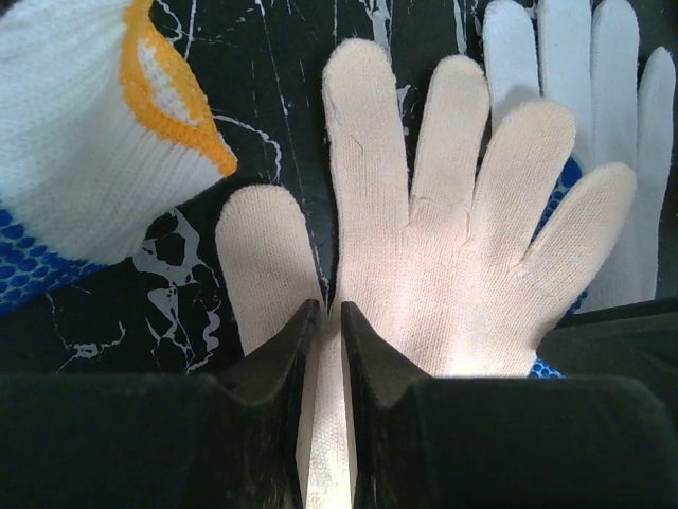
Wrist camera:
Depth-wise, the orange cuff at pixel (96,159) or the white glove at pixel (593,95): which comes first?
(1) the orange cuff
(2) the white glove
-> (1)
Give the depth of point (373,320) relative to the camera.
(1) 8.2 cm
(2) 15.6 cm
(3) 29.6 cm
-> (2)
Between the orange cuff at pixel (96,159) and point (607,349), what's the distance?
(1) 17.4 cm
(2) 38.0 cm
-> (1)
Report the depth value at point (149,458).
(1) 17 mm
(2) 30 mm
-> (2)
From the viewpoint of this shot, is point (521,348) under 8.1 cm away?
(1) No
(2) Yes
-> (1)
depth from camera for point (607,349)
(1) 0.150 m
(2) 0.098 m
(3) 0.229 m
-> (1)
